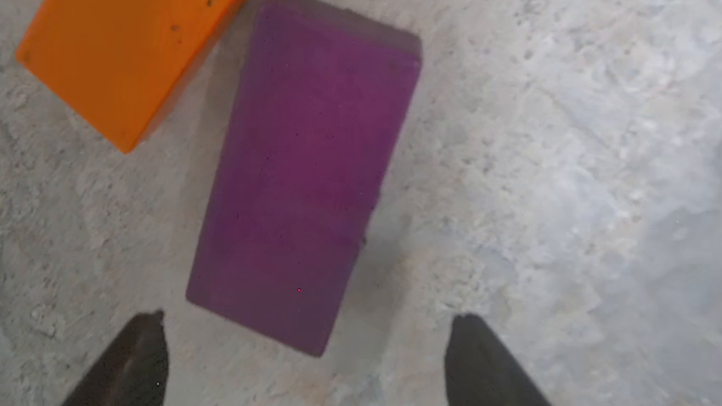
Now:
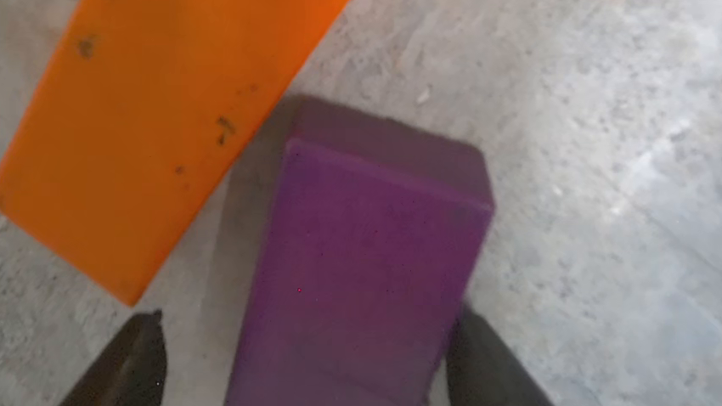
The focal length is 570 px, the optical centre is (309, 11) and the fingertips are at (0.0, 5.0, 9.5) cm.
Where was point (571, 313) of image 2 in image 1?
[491, 187]
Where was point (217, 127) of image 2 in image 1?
out of view
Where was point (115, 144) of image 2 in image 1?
[124, 7]
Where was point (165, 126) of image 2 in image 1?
out of view
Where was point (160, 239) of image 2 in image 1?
[155, 92]
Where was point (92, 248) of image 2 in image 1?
[98, 101]
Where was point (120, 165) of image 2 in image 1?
[127, 25]
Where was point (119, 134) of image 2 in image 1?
out of view
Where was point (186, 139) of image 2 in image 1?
[182, 1]
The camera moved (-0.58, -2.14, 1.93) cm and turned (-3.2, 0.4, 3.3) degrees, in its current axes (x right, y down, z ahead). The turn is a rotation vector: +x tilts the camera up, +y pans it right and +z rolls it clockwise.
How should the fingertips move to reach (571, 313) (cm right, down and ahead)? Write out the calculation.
Match in image 1: (491, 187)
Lens distortion: small
Corrected for the turn = (491, 187) rotated by (3.2, -0.4, -3.3) degrees = (493, 142)
Disparity in y = 142 - 313 = -171 px
Pixels from centre = 142 - 11 = 131 px
Depth = (focal length * move down - pixels from centre * move ahead) / disparity = (570 * (-2.14) - 131 * 1.93) / (-171) = (-1219.8 - 252.83) / (-171) = -1472.63 / (-171) = 8.6 cm
Right of the camera ≈ 4.0 cm
Down from the camera ≈ 4.3 cm
From the fingertips = (right, down, depth) - fingertips = (4.0, 4.3, 8.6) - (0.0, 5.0, 9.5) = (4.0, -0.7, -0.9) cm
Between the fingers? maybe
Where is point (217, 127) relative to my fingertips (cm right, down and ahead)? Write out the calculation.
Match in image 1: out of view, so can't triangulate
Estimated depth ≈ 7.5 cm
Right of the camera = (x - centre x) * depth / focal length = (217 - 309) * 7.5 / 570 = -1.2 cm
Down from the camera = (y - centre y) * depth / focal length = (127 - 11) * 7.5 / 570 = 1.5 cm
From the fingertips = (right, down, depth) - fingertips = (-1.2, 1.5, 7.5) - (0.0, 5.0, 9.5) = (-1.2, -3.5, -2.0) cm
Between the fingers? no
